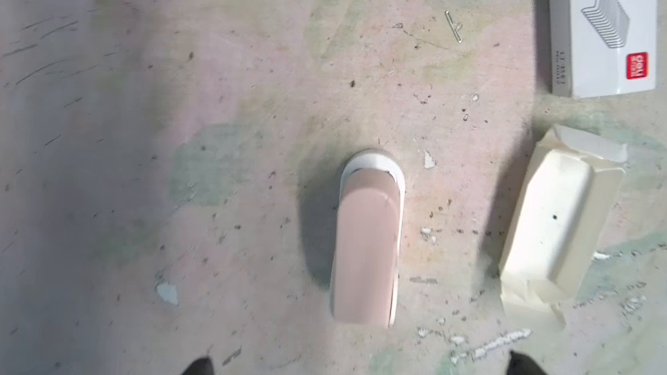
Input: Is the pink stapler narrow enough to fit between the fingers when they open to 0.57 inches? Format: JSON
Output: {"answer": false}
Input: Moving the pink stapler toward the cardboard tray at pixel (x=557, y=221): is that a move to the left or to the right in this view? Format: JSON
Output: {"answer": "right"}
